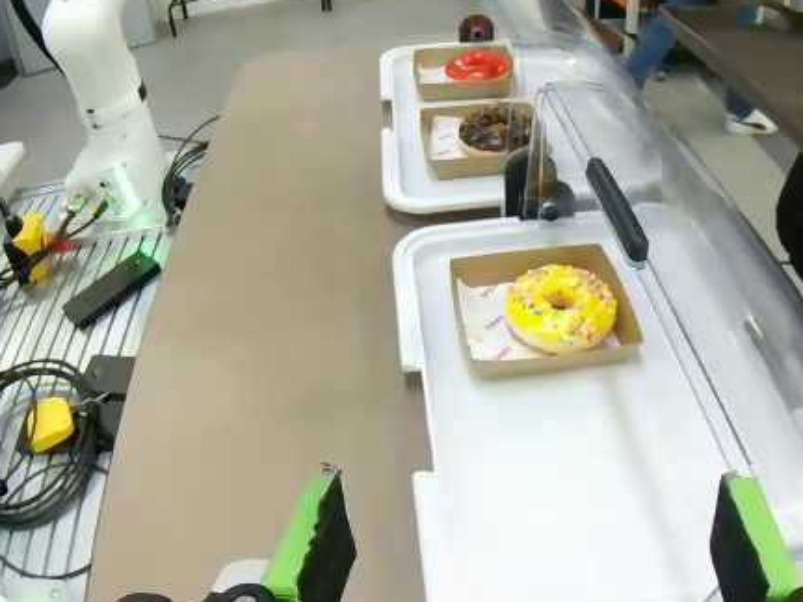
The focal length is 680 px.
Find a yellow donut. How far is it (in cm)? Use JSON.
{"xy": [562, 309], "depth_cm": 56.9}
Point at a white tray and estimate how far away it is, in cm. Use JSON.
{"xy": [413, 192], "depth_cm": 73.5}
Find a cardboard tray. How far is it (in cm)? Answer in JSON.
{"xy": [426, 58], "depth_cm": 98.2}
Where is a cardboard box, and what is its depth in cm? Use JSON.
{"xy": [504, 266], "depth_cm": 61.6}
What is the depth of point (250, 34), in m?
3.537
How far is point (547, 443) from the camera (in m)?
0.493
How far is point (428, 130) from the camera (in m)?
0.833
